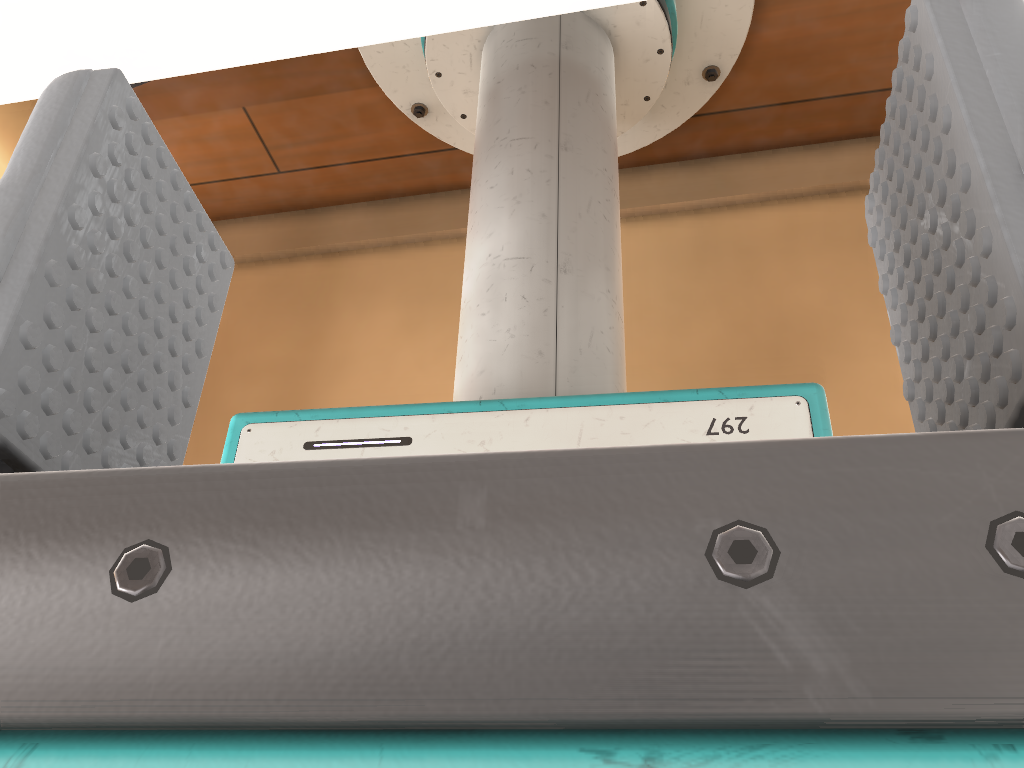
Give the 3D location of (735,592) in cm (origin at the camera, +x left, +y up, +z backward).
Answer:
(-1.5, -1.4, -6.2)

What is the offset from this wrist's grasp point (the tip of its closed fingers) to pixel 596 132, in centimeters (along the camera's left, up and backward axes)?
(-9.3, 24.6, -91.8)

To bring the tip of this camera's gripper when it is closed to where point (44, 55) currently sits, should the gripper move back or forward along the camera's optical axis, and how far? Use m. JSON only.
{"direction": "forward", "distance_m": 0.320}

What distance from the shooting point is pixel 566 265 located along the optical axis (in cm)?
91.5

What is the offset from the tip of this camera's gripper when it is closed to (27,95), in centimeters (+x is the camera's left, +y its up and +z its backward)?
(24.1, 11.1, -34.1)

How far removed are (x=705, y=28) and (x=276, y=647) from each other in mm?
1330

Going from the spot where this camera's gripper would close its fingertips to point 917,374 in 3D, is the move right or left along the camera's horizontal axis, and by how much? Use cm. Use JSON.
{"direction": "right", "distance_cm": 4.7}

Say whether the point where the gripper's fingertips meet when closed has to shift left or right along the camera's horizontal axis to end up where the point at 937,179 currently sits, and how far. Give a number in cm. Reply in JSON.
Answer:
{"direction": "right", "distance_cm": 4.5}

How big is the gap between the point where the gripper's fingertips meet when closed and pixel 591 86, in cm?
100.7

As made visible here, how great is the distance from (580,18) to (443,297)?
507 millimetres

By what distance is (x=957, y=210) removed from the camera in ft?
0.31

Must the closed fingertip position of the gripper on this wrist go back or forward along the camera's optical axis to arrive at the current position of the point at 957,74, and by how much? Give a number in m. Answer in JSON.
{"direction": "back", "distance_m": 0.032}

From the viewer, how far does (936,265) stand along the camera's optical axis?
0.10 metres

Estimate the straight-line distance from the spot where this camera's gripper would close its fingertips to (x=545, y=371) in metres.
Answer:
0.72

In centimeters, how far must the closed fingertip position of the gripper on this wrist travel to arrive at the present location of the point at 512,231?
82.6

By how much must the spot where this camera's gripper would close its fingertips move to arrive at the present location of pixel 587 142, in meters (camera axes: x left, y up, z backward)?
(-0.081, 0.230, -0.898)

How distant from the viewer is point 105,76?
11.7cm

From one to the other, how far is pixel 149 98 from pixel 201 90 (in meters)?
0.09

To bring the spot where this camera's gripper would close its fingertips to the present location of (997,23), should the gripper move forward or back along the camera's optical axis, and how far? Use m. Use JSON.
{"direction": "back", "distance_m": 0.030}

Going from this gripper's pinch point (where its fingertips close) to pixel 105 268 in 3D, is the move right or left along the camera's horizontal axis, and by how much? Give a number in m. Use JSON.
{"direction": "left", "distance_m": 0.049}
